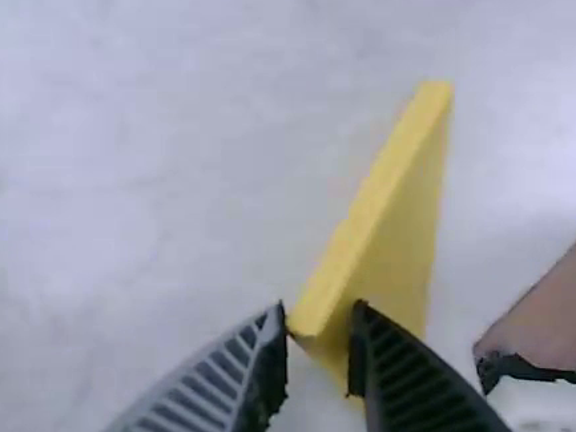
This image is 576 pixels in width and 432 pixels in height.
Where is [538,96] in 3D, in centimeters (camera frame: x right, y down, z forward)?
(5.8, -2.8, 13.8)

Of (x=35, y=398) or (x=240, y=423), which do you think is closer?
(x=240, y=423)

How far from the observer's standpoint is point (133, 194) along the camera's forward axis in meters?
0.15

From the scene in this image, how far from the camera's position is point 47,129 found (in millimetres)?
145

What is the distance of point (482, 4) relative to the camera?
0.13 m

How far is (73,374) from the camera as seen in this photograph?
15.9 cm

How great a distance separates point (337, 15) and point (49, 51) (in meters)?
0.07

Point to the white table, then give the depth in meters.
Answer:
[101,72], 0.142 meters

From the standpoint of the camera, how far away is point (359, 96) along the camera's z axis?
14.0cm

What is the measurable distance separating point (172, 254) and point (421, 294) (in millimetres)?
62

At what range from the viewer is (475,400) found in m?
0.09

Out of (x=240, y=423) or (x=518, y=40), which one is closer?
(x=240, y=423)

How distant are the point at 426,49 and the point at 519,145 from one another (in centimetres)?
3.2

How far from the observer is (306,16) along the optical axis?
0.14 meters

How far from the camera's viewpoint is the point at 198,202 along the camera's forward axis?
14.7 cm

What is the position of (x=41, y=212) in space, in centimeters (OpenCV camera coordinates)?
(-5.9, -0.1, 14.9)

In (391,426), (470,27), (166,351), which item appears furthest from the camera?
(166,351)
